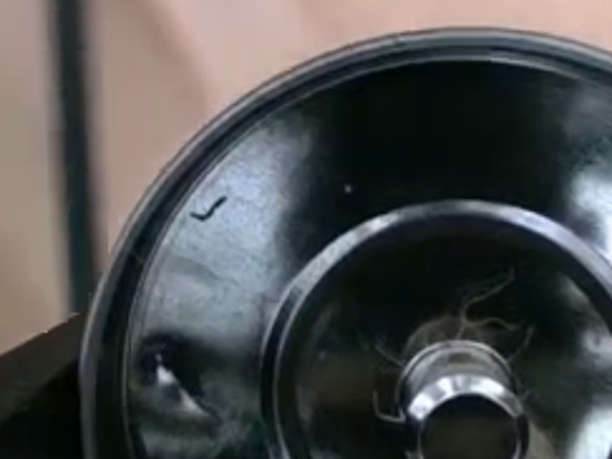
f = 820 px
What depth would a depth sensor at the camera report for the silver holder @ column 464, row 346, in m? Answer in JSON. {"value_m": 0.082}
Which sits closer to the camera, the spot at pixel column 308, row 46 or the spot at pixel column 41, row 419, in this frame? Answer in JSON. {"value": "spot at pixel column 41, row 419"}
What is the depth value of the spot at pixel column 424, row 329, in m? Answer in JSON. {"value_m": 0.085}
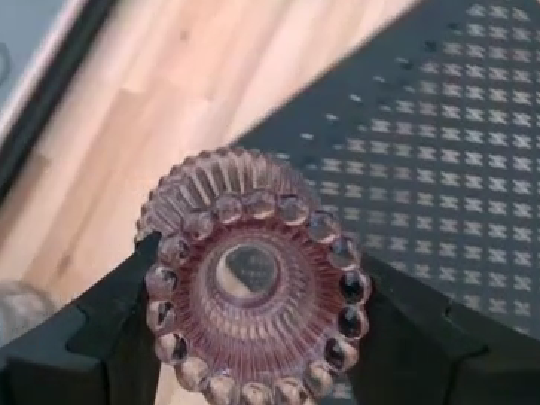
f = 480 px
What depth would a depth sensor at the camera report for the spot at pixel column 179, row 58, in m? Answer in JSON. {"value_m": 0.384}
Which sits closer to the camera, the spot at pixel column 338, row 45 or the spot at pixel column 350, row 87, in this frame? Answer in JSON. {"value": "spot at pixel column 350, row 87"}
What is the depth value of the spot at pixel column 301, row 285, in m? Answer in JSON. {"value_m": 0.087}
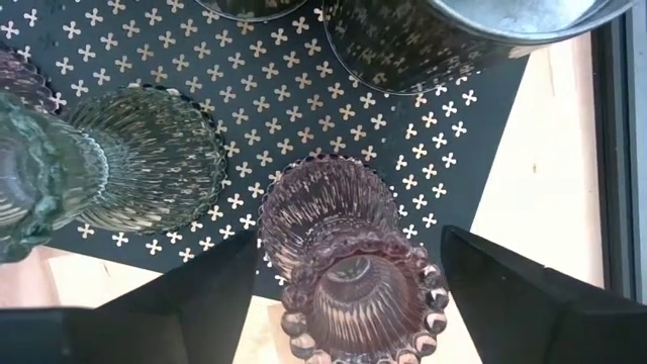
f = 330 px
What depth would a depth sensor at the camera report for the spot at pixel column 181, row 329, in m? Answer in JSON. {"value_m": 0.058}
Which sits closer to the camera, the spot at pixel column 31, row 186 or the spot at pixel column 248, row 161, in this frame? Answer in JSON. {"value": "spot at pixel column 31, row 186"}
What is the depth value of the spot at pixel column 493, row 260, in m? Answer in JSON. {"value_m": 0.080}
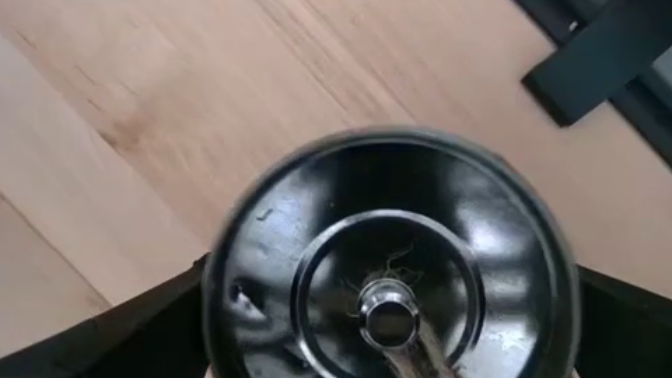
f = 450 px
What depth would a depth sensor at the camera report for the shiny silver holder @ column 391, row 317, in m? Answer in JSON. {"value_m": 0.083}
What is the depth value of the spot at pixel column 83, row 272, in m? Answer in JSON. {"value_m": 0.187}
